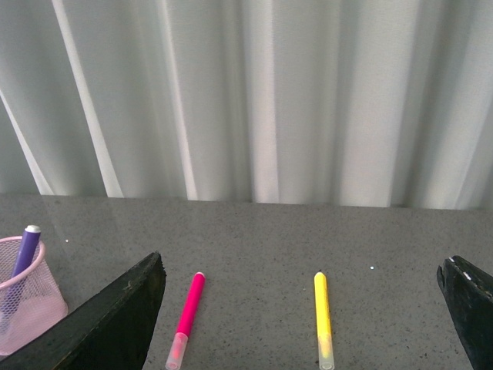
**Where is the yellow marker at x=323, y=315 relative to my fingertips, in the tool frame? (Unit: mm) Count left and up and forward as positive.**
[-58, -231, 139]

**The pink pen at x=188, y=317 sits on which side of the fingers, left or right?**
left

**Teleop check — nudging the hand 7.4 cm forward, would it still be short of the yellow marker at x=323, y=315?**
Yes.

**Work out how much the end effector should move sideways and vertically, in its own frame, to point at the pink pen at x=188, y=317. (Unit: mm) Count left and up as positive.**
[109, -236]

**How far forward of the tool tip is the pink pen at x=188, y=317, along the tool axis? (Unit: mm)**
139

